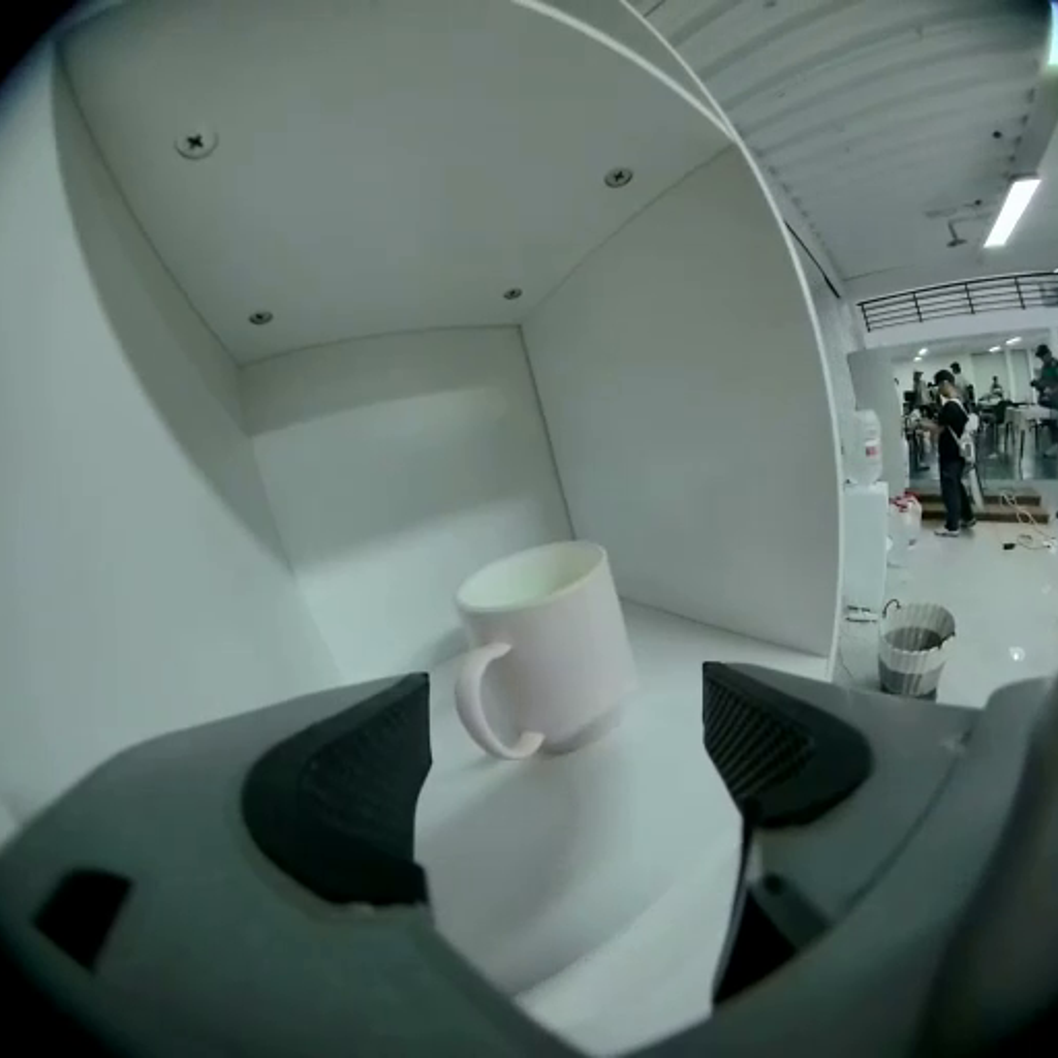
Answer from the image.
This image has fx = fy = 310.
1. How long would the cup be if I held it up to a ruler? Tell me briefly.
11.0 centimetres end to end.
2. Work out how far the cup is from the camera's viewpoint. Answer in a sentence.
That's 12.6 centimetres.
